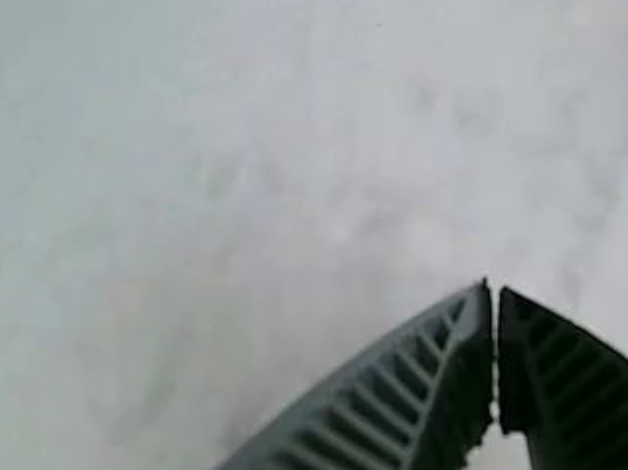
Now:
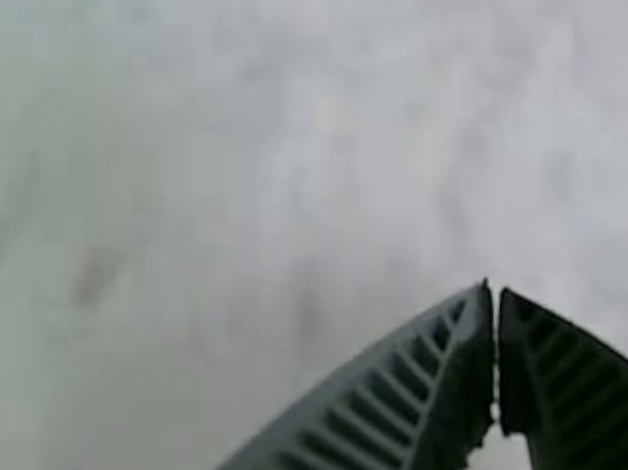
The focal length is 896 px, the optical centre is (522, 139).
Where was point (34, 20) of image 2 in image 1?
[181, 198]
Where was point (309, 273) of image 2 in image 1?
hidden
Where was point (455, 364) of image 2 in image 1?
on the gripper
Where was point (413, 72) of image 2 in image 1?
[508, 218]
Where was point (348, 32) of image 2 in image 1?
[448, 187]
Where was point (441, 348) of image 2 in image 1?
on the gripper
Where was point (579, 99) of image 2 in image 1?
out of view
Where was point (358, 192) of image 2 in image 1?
hidden
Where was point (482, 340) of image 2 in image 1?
on the gripper
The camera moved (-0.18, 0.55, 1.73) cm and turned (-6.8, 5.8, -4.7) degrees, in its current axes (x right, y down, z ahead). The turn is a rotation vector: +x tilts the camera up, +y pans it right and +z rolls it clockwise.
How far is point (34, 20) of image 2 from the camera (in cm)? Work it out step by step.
Same point in image 1: (181, 198)
Lens distortion: small
Corrected for the turn = (181, 198) rotated by (6.8, -5.8, 4.7) degrees = (73, 58)
Parallax in x = 73 - 34 = 39 px
Pixels from centre = 73 - 522 = -449 px
Depth = (focal length · move right - pixels from centre · move ahead) / parallax = (896 · (-0.18) - (-449) · 1.73) / 39 = (-161.28 - (-776.77)) / 39 = 615.49 / 39 = 15.8 cm
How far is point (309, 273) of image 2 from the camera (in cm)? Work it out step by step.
Same point in image 1: hidden, so can't triangulate
Depth by eye ≈ 14.5 cm
